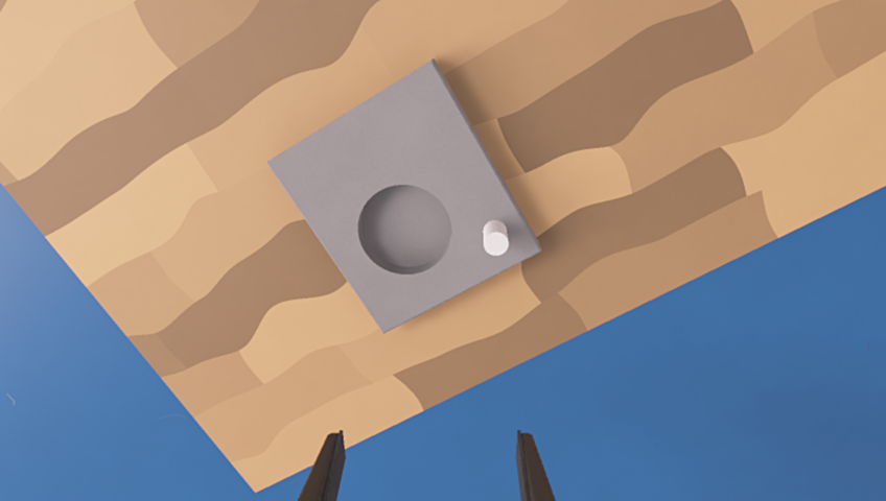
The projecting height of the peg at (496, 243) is 1.2 cm.
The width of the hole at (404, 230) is 2.9 cm.
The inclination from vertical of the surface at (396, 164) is 90 deg.
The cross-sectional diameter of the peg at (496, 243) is 0.7 cm.
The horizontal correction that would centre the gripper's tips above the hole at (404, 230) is 2.7 cm.
